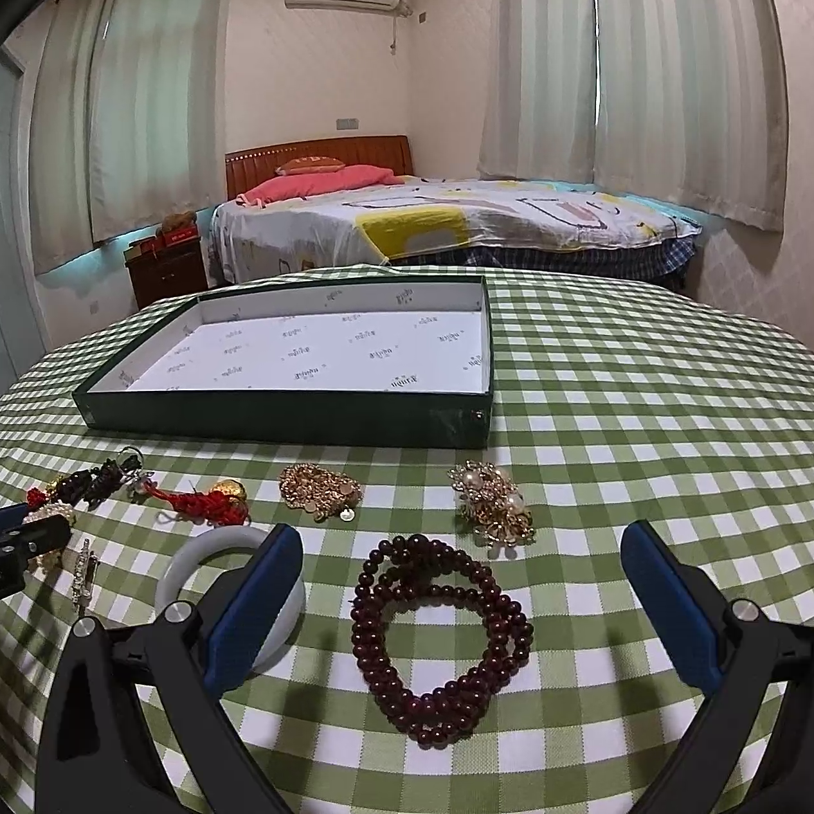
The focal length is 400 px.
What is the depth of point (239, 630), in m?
0.07
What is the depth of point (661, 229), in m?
1.15
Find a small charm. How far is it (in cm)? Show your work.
Location: (494, 505)
Edge pixels: (465, 518), (519, 491)
Apparent size = √((519 − 465)² + (518 − 491)²) = 60 px
True size ≈ 2.6 cm
Depth = focal length × true size / apparent size = 400 × 2.6 / 60 = 17.3 cm
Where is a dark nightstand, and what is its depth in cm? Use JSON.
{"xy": [168, 272], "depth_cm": 161.4}
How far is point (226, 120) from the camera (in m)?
1.60
